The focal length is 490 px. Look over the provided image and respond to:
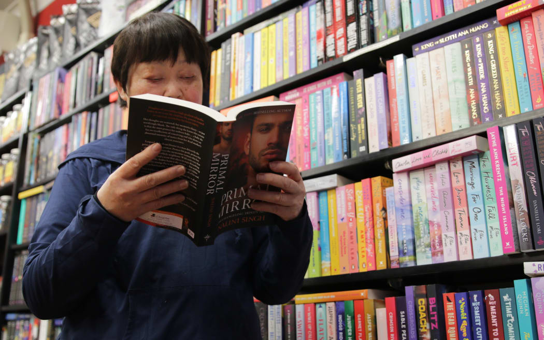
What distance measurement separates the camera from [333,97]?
60.9 inches

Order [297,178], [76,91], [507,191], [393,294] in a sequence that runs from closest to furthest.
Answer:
1. [297,178]
2. [507,191]
3. [393,294]
4. [76,91]

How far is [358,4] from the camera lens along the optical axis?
5.11 ft

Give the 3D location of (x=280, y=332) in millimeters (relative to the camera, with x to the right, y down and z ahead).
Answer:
(26, 485, 1470)

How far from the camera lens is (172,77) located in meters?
1.04

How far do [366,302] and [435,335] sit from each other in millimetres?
213

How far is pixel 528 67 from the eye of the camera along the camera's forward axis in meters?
1.17

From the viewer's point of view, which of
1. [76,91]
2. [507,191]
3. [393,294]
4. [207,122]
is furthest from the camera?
[76,91]

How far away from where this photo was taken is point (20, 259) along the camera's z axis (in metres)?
2.54

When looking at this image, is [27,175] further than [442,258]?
Yes

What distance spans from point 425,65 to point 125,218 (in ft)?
3.13

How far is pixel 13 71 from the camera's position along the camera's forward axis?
3244 millimetres

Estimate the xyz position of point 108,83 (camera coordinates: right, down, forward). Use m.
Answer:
(-0.81, -0.43, 2.44)

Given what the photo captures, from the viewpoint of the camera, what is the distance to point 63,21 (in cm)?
286

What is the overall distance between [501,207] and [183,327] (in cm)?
75

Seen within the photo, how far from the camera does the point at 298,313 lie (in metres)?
1.44

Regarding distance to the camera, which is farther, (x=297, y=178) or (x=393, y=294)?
(x=393, y=294)

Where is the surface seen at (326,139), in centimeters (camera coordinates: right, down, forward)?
(17, -9, 154)

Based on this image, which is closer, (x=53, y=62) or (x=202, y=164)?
(x=202, y=164)

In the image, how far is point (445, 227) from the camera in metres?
1.21

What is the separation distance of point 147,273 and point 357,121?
0.83 m

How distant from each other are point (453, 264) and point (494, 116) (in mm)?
372

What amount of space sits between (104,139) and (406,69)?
0.87 meters
